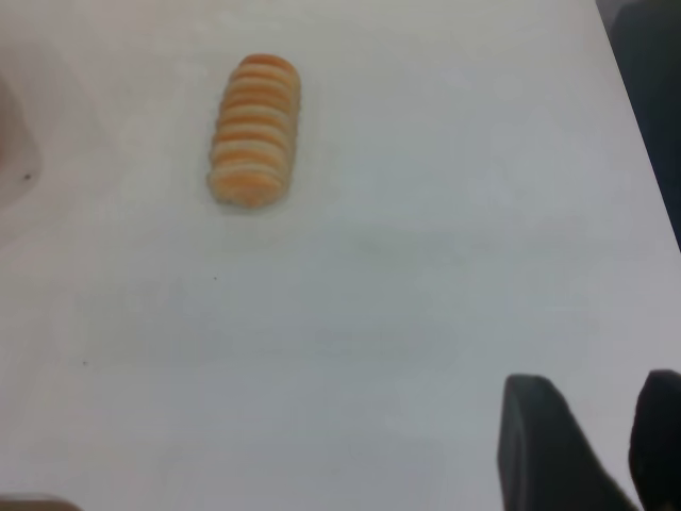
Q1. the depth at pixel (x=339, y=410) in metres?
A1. 0.431m

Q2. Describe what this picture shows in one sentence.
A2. A ridged, golden-brown piece of bread lies on a pale, mostly empty surface, with dark gripper fingers at the lower right.

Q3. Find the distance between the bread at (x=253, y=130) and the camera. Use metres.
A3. 0.500m

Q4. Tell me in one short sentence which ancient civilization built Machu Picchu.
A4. The Inca built Machu Picchu.

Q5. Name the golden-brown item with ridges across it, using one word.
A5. Bread

